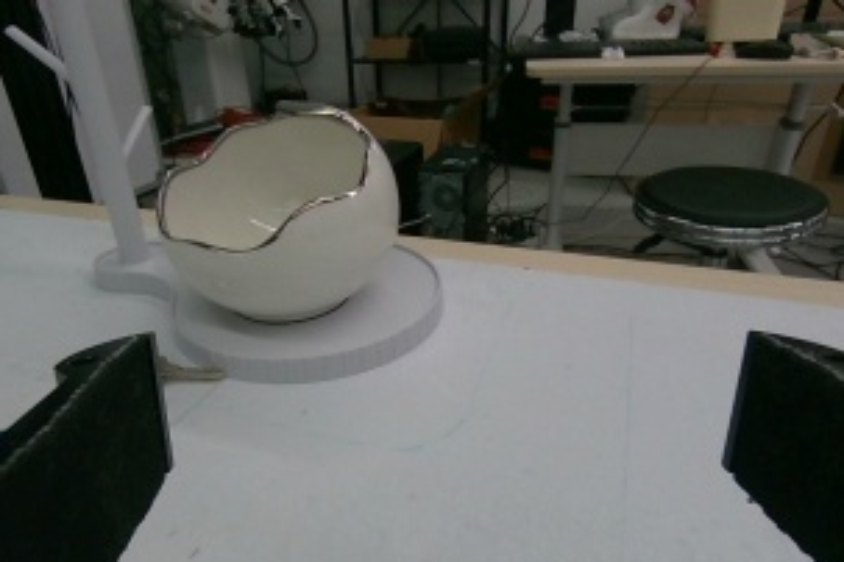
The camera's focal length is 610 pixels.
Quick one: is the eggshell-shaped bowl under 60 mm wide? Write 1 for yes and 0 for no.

0

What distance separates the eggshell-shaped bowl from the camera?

385 mm.

